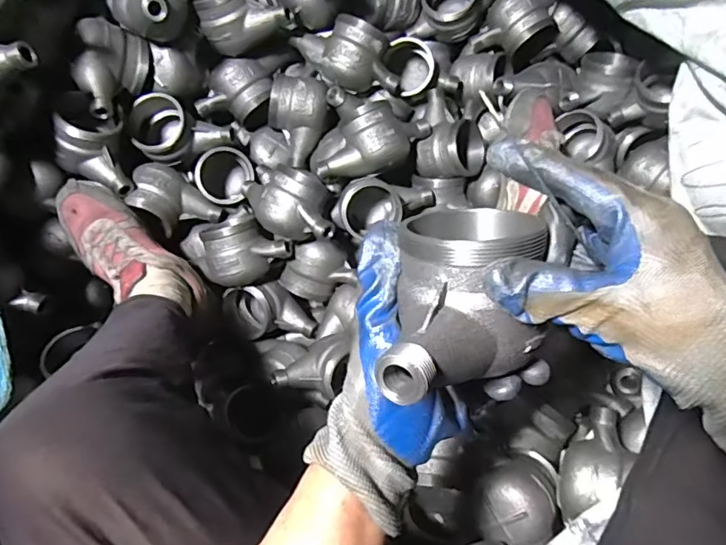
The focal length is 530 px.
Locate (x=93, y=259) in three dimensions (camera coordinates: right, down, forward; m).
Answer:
(-0.323, -0.016, 0.629)

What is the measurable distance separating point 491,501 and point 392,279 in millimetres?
322

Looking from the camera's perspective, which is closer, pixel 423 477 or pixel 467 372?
pixel 467 372

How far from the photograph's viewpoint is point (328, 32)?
707 millimetres

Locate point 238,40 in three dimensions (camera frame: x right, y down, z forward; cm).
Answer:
(-15.9, -29.5, 66.8)

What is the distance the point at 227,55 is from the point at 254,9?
7.1 cm

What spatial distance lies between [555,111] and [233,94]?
1.468ft

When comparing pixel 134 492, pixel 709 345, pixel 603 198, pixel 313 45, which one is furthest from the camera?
pixel 313 45

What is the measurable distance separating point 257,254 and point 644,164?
524mm

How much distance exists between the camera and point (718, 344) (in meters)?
0.218

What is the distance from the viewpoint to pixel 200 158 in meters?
0.728

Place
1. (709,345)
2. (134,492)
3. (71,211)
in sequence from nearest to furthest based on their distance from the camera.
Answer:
(709,345) → (134,492) → (71,211)

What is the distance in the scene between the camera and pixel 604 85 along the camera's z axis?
72.3 centimetres

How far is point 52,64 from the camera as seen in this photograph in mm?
592

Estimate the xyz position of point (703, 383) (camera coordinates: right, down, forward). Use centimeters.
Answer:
(14.5, 4.7, 22.4)

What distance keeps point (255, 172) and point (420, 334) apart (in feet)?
1.823

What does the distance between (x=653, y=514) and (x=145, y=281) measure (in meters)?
0.530

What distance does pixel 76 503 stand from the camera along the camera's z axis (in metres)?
0.275

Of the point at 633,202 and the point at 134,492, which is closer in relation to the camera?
the point at 633,202

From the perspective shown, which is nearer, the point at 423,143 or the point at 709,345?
the point at 709,345

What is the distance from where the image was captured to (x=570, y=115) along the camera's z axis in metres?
0.736

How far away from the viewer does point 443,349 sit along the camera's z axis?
0.789 ft

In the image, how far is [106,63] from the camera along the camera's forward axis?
618 mm
